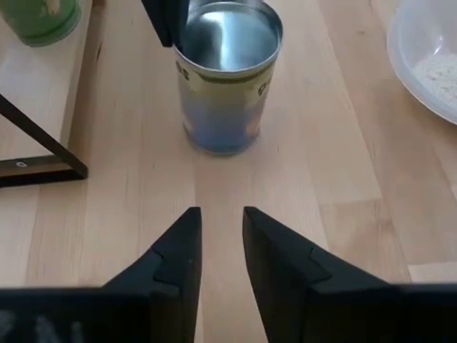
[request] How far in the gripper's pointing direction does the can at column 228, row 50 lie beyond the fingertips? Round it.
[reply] 4 in
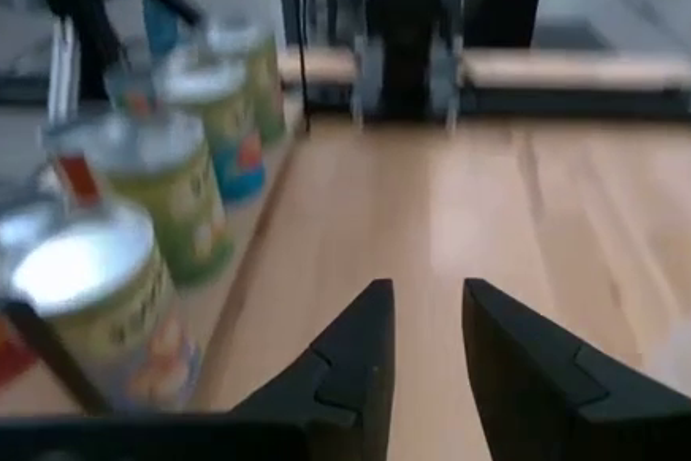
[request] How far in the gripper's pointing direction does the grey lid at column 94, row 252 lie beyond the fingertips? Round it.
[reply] 5 in
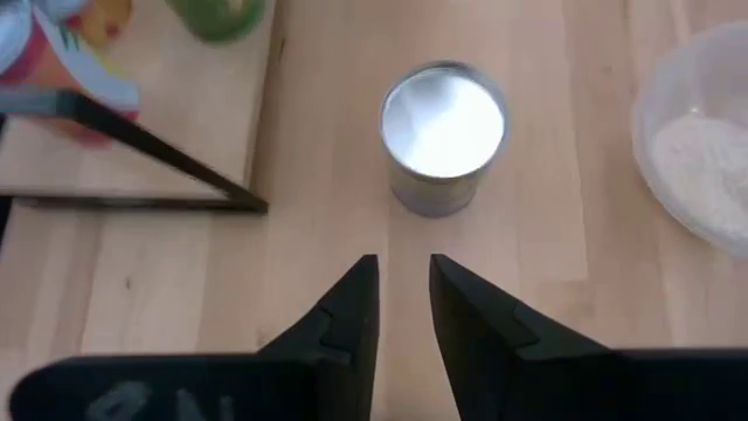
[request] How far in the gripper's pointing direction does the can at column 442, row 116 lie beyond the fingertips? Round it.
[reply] 4 in
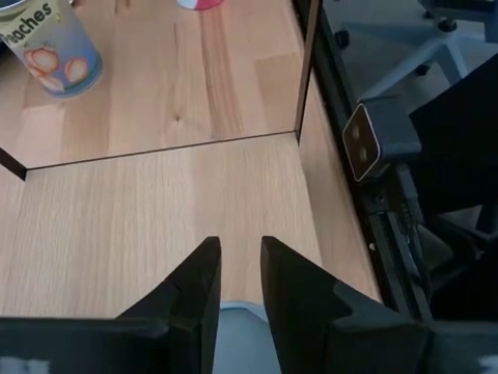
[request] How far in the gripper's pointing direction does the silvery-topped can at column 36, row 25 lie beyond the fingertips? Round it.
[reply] 8 in
